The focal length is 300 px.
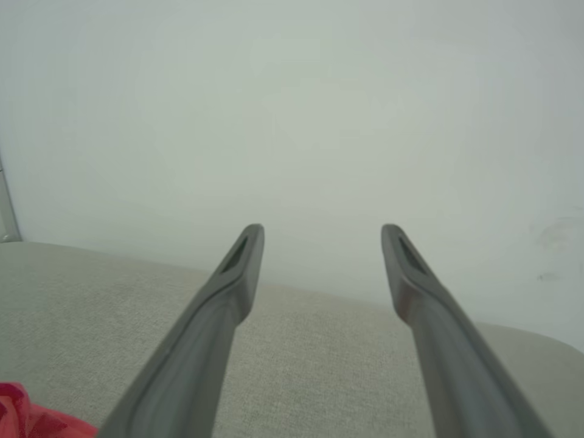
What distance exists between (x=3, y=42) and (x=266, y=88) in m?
0.725

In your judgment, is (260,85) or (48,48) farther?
(48,48)

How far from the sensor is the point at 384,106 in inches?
21.50

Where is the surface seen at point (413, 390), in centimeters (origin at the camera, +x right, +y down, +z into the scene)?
(12.9, 18.3, 30.6)

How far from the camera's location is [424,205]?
1.891 ft

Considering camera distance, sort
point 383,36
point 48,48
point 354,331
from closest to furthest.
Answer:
point 354,331 < point 383,36 < point 48,48

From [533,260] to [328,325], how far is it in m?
0.452

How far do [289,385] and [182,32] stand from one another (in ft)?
2.223

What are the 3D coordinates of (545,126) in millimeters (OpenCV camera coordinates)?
(444, -162, 474)

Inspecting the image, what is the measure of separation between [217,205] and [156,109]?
10.02 inches

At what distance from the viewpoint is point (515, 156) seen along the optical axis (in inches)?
19.77

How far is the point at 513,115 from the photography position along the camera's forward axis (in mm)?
485

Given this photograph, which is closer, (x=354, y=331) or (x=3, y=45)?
(x=354, y=331)

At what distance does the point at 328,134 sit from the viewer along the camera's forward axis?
59.4 centimetres

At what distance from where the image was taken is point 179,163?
718mm

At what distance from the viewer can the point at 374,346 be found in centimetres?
36.8

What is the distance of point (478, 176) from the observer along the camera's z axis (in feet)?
1.742

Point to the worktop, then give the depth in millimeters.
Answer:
[320,377], 319 millimeters
